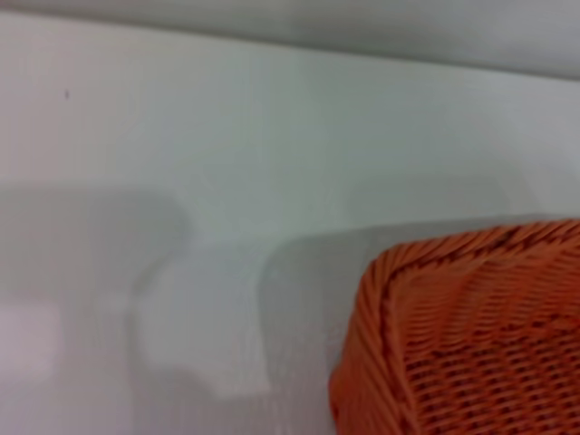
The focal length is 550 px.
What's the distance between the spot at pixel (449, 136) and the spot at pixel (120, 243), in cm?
22.8

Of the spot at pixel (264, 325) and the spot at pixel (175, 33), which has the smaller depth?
spot at pixel (264, 325)

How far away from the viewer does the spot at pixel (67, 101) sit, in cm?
27.3

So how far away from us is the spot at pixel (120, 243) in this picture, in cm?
25.6

